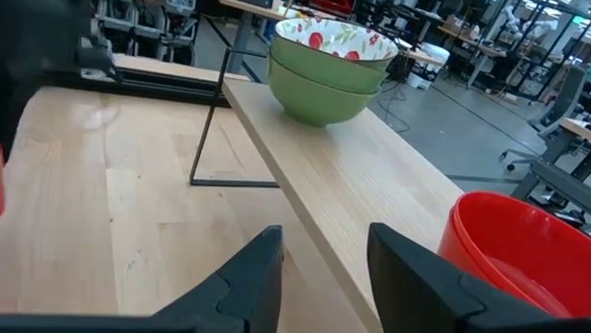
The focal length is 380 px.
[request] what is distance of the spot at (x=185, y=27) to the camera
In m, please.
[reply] 2.178
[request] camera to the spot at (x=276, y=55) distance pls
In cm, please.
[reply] 33.7
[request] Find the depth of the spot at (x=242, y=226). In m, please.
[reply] 0.443
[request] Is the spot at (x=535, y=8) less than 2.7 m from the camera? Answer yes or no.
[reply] No.
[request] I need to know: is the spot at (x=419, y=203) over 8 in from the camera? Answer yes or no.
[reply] Yes.
